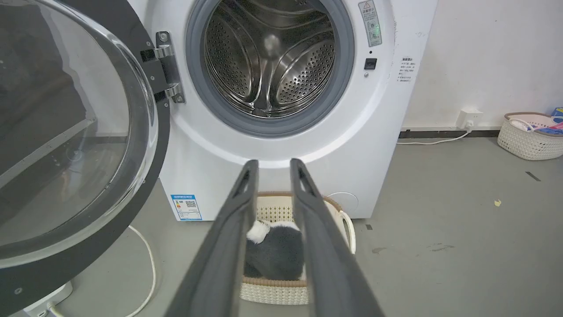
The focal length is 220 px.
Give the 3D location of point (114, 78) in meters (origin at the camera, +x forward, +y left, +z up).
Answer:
(0.292, 0.233, 0.106)

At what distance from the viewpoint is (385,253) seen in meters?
0.598

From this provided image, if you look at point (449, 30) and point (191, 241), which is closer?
point (191, 241)

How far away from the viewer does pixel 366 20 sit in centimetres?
38.9

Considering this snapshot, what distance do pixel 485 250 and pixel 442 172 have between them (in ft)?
1.207

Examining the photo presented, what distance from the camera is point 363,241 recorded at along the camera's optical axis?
2.066 ft

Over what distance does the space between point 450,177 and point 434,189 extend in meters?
0.130

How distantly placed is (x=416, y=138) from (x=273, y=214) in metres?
0.917

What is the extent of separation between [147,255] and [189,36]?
590 millimetres

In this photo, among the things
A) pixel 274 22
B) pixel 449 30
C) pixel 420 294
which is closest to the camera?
pixel 420 294

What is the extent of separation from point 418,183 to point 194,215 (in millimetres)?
833

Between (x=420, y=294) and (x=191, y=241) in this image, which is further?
(x=191, y=241)

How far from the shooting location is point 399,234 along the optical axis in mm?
648

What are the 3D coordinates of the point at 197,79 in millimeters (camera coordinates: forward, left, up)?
(448, 173, 156)

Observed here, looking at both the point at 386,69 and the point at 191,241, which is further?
the point at 191,241

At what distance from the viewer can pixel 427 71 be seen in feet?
3.050

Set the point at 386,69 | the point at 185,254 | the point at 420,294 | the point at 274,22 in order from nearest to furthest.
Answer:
the point at 386,69
the point at 420,294
the point at 185,254
the point at 274,22

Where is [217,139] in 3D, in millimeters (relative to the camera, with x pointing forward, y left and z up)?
(525, 154, 35)

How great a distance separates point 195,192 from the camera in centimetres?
59.5

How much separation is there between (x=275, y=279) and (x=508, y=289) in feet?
1.949

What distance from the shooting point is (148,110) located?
11.73 inches

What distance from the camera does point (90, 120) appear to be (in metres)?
0.312

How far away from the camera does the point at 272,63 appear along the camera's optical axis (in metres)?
0.773
